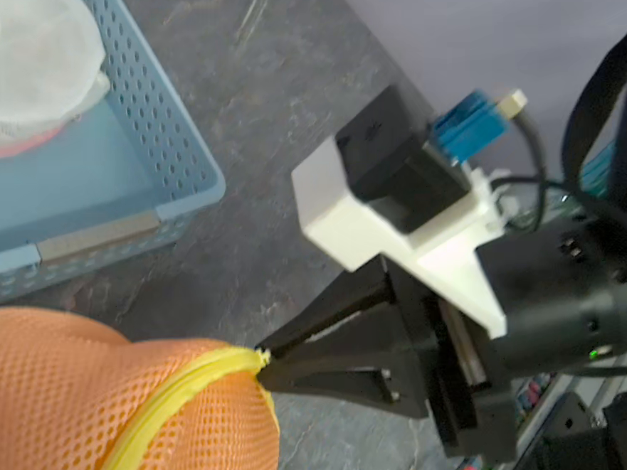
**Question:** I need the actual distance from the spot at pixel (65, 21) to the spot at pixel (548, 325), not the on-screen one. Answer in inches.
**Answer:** roughly 16.4 inches

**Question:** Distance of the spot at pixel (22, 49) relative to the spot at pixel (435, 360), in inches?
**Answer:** roughly 15.2 inches

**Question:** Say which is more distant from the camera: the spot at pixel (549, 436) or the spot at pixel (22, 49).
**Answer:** the spot at pixel (549, 436)

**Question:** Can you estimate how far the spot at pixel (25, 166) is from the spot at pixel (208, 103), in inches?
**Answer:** roughly 8.3 inches

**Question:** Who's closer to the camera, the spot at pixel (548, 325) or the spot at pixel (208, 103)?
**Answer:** the spot at pixel (548, 325)

